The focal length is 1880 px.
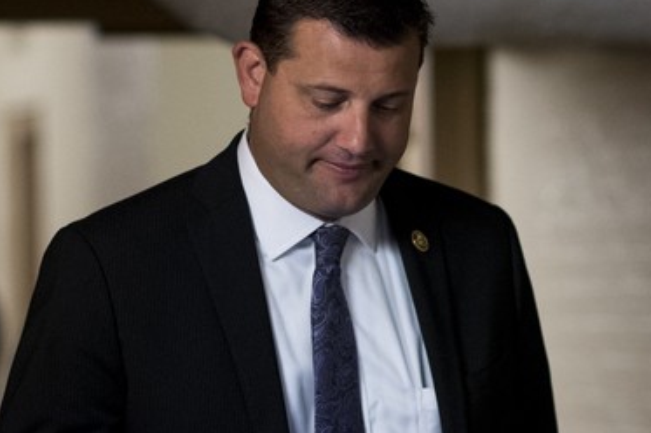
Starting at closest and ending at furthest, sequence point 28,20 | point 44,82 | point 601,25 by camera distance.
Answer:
point 601,25, point 28,20, point 44,82

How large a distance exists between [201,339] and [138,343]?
7 centimetres

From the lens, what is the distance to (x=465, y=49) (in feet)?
14.7

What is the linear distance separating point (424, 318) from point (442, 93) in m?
2.40

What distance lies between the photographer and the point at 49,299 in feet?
6.64

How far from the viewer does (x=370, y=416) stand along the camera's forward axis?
2.06 meters

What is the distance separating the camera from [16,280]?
31.0 feet

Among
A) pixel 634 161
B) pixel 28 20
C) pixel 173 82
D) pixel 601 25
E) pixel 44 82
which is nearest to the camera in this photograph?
pixel 601 25

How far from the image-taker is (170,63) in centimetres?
633

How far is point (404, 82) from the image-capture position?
198cm

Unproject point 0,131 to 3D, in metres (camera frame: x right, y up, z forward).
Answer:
(-1.76, 0.46, 10.14)

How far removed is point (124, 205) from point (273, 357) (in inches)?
9.7

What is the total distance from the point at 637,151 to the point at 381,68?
197cm

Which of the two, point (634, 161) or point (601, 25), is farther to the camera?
point (634, 161)

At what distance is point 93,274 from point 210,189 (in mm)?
177

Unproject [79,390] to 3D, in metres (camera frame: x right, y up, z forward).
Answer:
(-0.26, -0.18, 1.98)

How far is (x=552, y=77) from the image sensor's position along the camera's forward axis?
4.17 metres

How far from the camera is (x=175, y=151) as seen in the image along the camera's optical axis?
20.2ft

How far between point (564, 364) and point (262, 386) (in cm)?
217

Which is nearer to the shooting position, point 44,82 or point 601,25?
point 601,25

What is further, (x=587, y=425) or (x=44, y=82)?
(x=44, y=82)

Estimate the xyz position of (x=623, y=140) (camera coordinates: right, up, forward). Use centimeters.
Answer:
(62, 16, 390)

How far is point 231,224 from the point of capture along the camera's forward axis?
2080 millimetres
